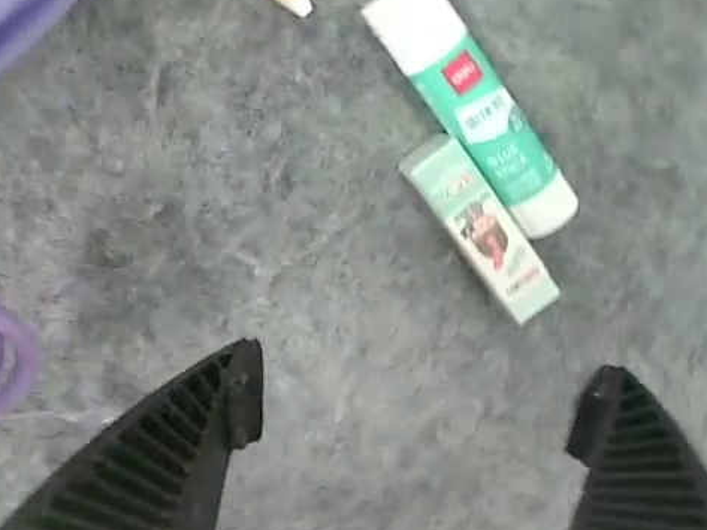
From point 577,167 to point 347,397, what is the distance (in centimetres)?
10.0

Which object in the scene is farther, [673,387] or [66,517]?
[673,387]

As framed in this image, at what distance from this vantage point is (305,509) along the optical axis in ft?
0.725

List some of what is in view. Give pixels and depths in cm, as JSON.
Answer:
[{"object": "small green eraser", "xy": [480, 227], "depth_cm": 19.1}, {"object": "green-and-white glue stick", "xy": [473, 96], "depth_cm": 17.9}]

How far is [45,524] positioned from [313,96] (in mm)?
135

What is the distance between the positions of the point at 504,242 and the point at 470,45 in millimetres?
55

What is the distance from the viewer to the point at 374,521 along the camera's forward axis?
0.746 ft

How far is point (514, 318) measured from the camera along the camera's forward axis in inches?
7.93

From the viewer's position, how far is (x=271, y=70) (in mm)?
183

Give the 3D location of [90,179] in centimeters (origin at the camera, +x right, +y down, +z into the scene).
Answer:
(-7.2, -2.3, 18.1)

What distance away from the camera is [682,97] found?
0.209 meters

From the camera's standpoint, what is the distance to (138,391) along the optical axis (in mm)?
199

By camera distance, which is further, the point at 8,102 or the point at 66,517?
the point at 8,102

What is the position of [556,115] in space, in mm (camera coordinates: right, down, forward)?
(60, -44, 203)

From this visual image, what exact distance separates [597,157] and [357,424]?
0.111 meters

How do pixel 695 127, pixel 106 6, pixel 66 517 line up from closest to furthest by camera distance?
pixel 66 517, pixel 106 6, pixel 695 127

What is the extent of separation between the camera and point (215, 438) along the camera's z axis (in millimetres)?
108

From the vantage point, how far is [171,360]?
199mm
